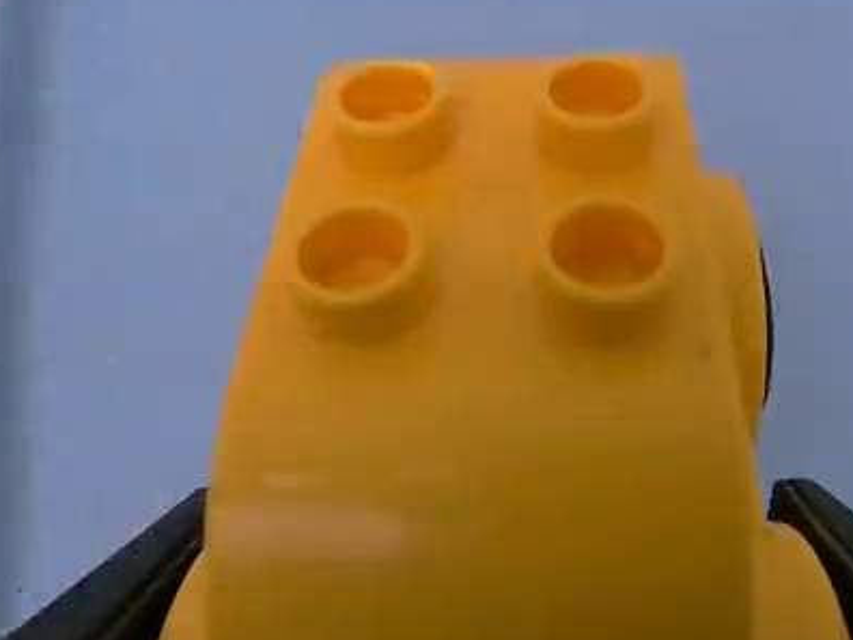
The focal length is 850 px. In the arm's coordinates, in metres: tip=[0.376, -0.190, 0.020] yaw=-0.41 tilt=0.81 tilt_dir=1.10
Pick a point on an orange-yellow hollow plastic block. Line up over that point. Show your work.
Orange-yellow hollow plastic block: pixel (487, 498)
Going straight down, the gripper lands at: (512, 533)
Error right in the image ≈ -0.004 m
Error up in the image ≈ 0.002 m
Image right, in the arm's axes = (cos(yaw), sin(yaw)) = (cos(-0.41), sin(-0.41)) = (0.917, -0.399)
Image up, in the arm's axes = (-sin(yaw), cos(yaw)) = (0.399, 0.917)
Move = error right × image right + error up × image up = -0.004 × (0.917, -0.399) + 0.002 × (0.399, 0.917) = (-0.003, 0.003) m
New position = tip + move = (0.376, -0.190) + (-0.003, 0.003) = (0.373, -0.187) m
Distance to move = √((-0.003)² + 0.003²) = 0.004 m
Lined up already (within 0.02 m)? 0.004 < 0.02, so yes
